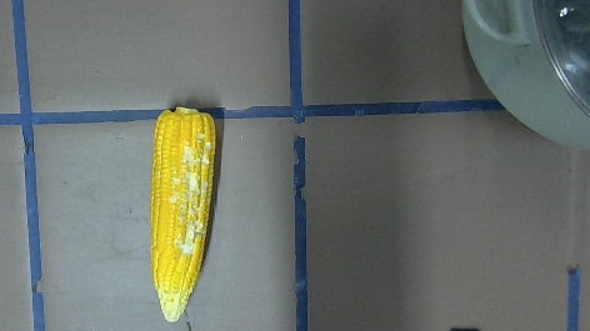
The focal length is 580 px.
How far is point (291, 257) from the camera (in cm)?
51.5
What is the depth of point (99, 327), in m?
0.528
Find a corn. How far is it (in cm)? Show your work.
Pixel: (183, 175)
Edge pixels: (171, 321), (187, 108)
Span in the image = √((187 − 171)² + (321 − 108)²) = 214 px
True span ≈ 18.1 cm
Depth = focal length × true span ÷ span in the image = 580 × 18.1 ÷ 214 = 49.1 cm
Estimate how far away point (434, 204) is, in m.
0.505
